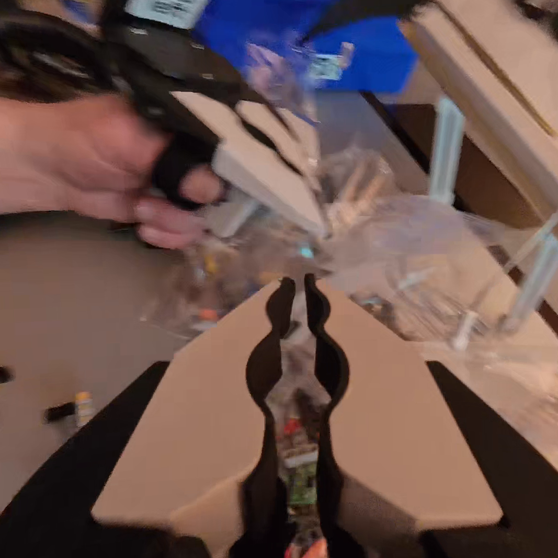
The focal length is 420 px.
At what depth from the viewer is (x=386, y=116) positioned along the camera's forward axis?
580mm

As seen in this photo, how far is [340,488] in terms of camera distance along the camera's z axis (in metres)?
0.067

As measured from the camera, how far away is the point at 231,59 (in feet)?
1.682

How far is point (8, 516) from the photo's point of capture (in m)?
0.062

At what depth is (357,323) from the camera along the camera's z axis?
0.106 meters

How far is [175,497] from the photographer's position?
0.063 m

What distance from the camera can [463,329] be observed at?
0.321 meters

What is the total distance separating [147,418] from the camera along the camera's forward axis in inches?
3.10

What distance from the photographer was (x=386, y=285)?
36.9 cm
